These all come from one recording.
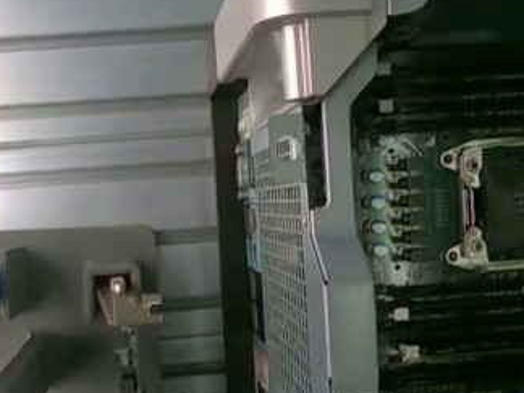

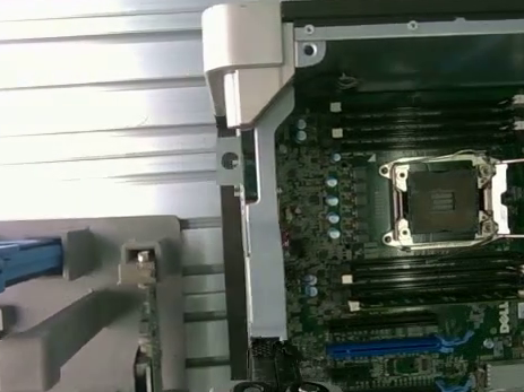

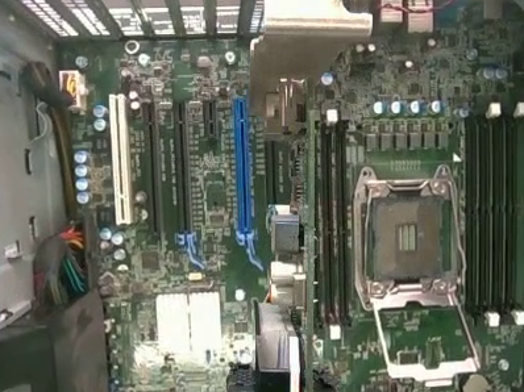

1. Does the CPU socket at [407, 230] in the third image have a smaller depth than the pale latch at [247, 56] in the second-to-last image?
no
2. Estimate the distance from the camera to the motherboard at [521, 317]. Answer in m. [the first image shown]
0.389 m
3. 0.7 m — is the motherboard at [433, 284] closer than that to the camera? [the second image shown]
yes
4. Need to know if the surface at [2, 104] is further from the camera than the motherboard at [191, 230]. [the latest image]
no
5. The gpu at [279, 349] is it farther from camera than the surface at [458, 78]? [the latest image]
no
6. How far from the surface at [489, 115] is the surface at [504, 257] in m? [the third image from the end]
0.082 m
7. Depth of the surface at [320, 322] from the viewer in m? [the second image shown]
0.361 m
